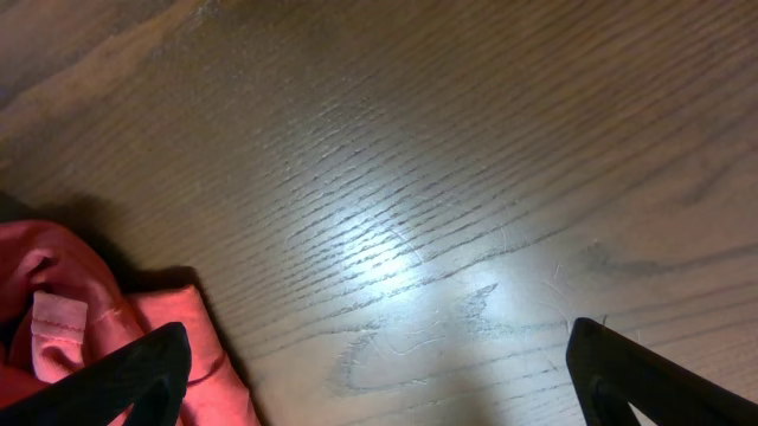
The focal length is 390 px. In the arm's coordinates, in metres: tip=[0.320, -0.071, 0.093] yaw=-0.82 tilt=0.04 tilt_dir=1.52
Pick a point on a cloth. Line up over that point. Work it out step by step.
Cloth: pixel (83, 320)
Where the gripper would land: (382, 199)
Offset right in the picture ≈ -0.152 m
Offset up in the picture ≈ -0.058 m
Picture right, in the arm's axes = (cos(yaw), sin(yaw)) = (cos(-0.82), sin(-0.82)) = (0.682, -0.731)
Picture up, in the arm's axes = (-sin(yaw), cos(yaw)) = (0.731, 0.682)
Move = offset right × picture right + offset up × picture up = -0.152 × (0.682, -0.731) + (-0.058) × (0.731, 0.682) = (-0.146, 0.072) m
Target = tip + move = (0.320, -0.071) + (-0.146, 0.072) = (0.174, 0.001) m
Length of the move = √((-0.146)² + 0.072²) = 0.163 m
Lined up before moving (within 0.02 m)? 0.163 ≥ 0.02, so no
